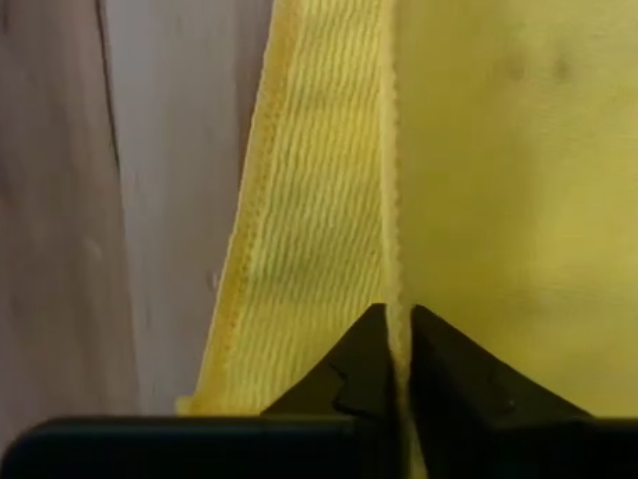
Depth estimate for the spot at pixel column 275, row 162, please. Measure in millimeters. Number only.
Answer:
110
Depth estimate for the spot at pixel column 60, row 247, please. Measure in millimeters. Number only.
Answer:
113
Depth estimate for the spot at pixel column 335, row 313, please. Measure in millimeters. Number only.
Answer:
117
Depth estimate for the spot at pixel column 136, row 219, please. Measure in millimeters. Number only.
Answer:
113
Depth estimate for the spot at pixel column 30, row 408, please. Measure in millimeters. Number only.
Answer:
119
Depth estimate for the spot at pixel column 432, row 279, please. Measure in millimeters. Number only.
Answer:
118
